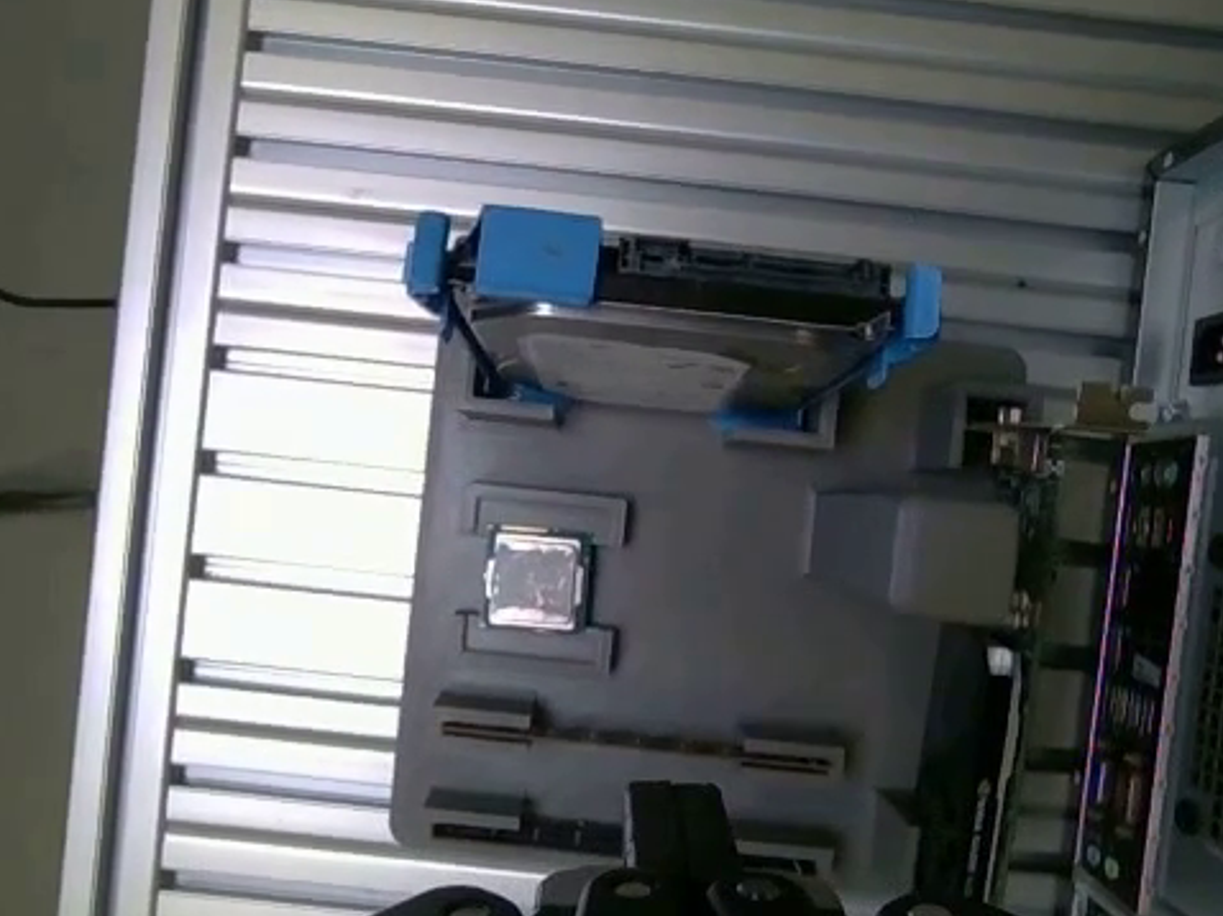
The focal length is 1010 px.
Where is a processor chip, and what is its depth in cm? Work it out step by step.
Position in the image: (533, 569)
Opposite edges: (484, 577), (584, 583)
Apparent size = √((584 - 484)² + (583 - 577)²) = 100 px
Real size ≈ 3.5 cm
Distance from the camera = focal length · real size / apparent size = 1010 · 3.5 / 100 = 35.4 cm
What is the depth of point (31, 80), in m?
1.169
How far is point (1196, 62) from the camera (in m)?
0.375
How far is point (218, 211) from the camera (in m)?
0.376
